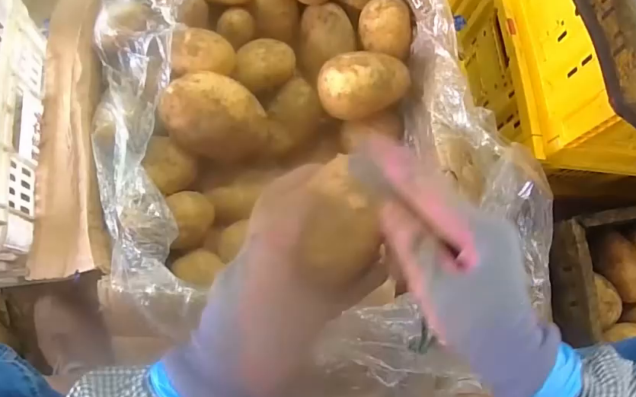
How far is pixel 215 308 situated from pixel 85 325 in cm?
44.9

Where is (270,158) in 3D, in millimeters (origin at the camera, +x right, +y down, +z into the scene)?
(-57, -49, 562)

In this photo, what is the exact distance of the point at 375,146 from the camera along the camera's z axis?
26.9 centimetres

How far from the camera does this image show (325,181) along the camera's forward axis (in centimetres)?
28.1

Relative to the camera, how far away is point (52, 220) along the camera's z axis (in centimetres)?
47.9

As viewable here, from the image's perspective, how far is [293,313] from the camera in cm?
25.3

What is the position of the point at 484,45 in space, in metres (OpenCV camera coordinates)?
(0.273, -0.261, 0.717)

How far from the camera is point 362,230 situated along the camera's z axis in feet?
0.909

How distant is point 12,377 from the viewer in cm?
27.4

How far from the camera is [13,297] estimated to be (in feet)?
2.123

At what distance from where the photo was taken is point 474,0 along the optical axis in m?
0.729

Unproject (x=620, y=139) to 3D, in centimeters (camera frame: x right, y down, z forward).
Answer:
(38.8, -9.1, 51.2)

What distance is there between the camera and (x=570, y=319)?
1.659 ft
